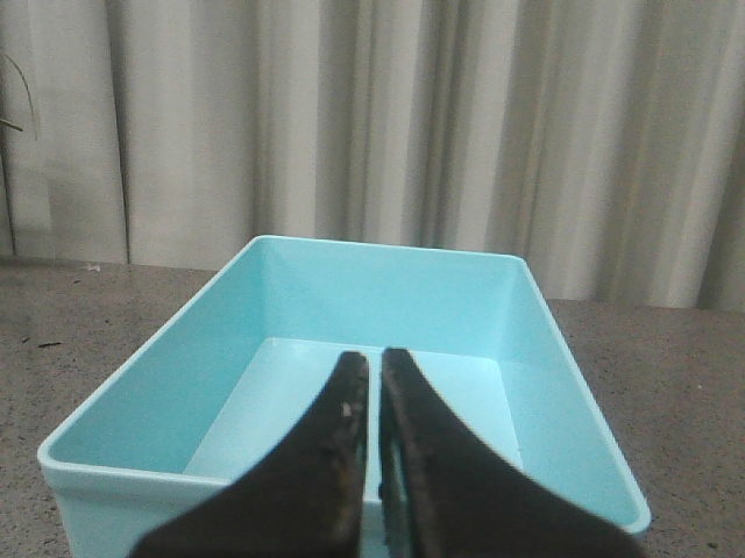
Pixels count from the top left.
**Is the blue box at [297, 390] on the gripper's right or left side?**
left

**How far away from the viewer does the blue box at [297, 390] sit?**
0.458 m

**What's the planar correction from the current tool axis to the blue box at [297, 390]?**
0.056 m to the left / 0.189 m down

